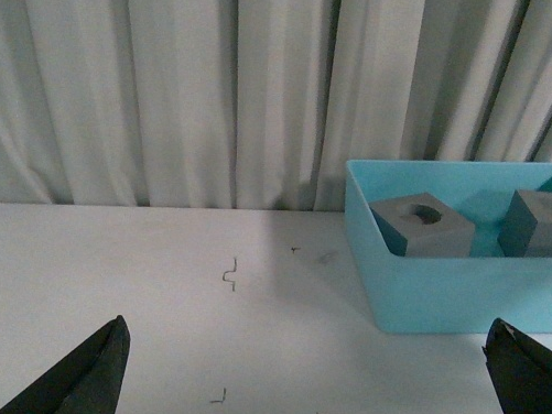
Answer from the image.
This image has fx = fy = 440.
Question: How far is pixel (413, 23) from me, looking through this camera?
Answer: 54.3 cm

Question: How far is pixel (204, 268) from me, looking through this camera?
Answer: 55.5 cm

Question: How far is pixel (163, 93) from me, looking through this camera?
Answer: 57.7 cm

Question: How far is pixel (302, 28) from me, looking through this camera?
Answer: 54.8 cm

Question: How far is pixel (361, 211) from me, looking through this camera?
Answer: 51.9 cm

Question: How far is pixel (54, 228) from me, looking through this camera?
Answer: 62.1 cm

